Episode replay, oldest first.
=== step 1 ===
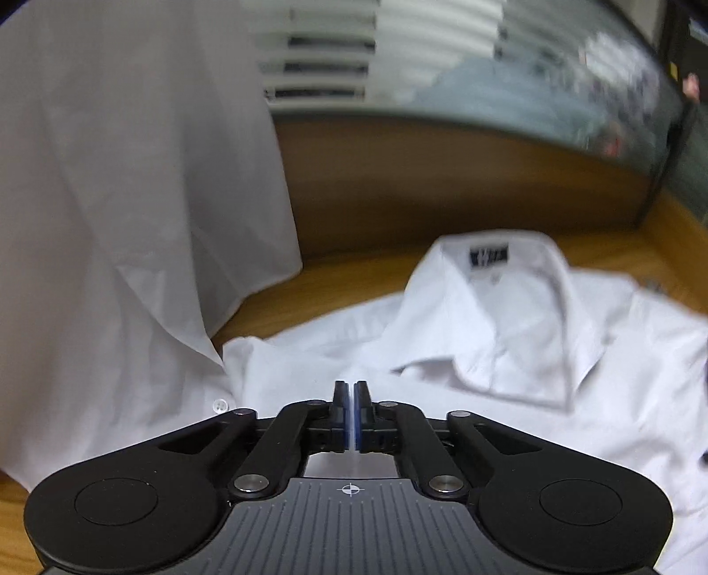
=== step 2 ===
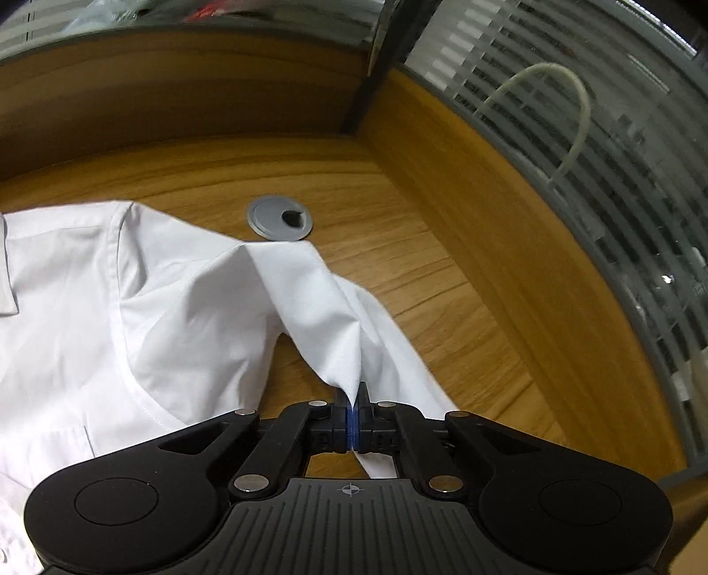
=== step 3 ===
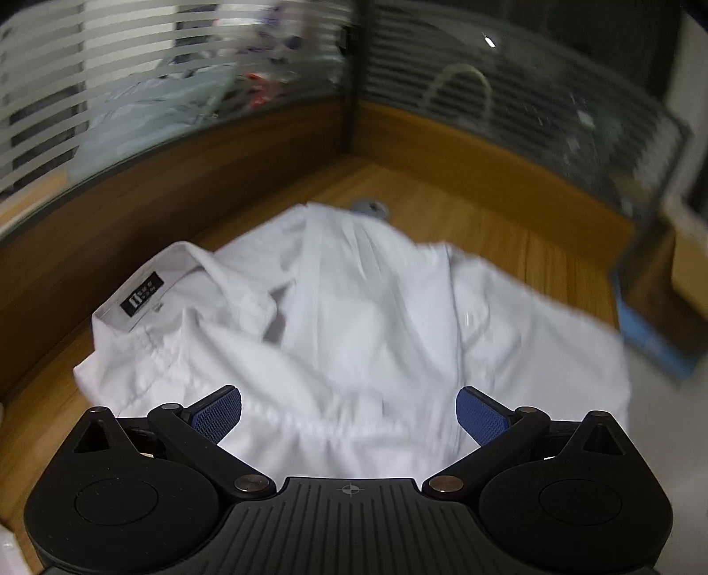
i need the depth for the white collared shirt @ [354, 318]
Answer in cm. 29.1
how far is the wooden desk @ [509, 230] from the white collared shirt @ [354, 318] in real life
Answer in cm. 35.9
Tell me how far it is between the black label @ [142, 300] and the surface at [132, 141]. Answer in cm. 16.5
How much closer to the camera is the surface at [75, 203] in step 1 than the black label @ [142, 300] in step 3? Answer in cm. 16.7
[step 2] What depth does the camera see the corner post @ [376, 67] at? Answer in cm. 32.1
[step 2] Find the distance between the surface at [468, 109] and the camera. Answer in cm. 27.0
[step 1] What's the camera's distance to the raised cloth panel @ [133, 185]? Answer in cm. 12.6
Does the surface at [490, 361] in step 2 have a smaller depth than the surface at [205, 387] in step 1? No.
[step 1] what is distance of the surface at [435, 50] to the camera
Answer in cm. 20.0
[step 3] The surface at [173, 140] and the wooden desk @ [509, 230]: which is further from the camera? wooden desk @ [509, 230]
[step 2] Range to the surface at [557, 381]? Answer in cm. 26.0
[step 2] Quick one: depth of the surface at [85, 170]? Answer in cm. 21.3
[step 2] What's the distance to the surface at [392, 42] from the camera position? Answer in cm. 29.3
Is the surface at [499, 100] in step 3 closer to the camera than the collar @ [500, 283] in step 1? No.
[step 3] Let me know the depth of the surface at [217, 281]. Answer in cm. 29.8
